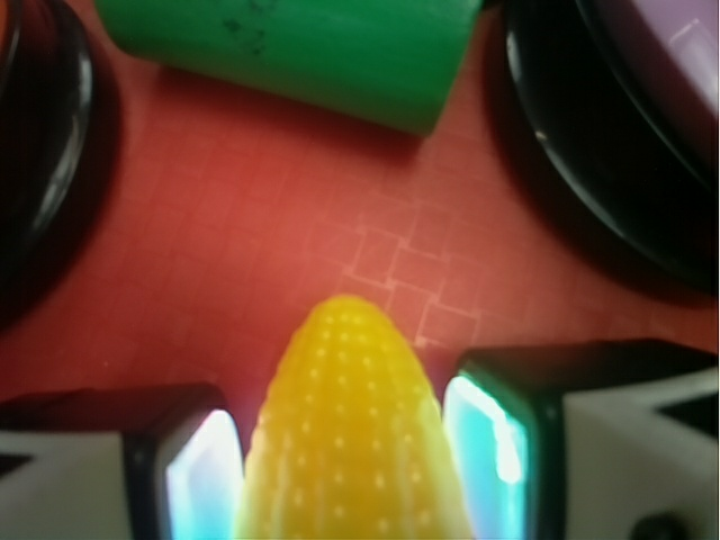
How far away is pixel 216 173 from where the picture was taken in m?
0.070

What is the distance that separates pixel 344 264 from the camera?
68 mm

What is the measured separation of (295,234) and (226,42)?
33 millimetres

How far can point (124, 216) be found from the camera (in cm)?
6.8

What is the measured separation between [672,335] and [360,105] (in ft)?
0.241

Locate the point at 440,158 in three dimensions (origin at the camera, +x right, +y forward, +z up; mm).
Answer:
(19, 71, 22)

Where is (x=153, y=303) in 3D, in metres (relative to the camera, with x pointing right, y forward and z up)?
(-0.034, 0.066, -0.005)

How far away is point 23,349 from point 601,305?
0.109m

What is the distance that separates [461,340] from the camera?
0.066 m

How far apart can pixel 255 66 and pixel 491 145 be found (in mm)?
46

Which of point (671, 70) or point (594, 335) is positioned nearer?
point (671, 70)

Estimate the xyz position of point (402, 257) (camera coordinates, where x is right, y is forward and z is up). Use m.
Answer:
(0.011, 0.068, 0.003)

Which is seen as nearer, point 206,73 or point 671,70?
point 671,70

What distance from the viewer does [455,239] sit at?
2.70 inches

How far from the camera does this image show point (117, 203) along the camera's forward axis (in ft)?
0.225

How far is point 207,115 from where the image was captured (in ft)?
0.234

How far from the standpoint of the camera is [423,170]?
0.231 ft

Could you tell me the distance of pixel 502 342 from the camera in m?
0.066

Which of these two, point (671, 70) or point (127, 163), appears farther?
point (127, 163)
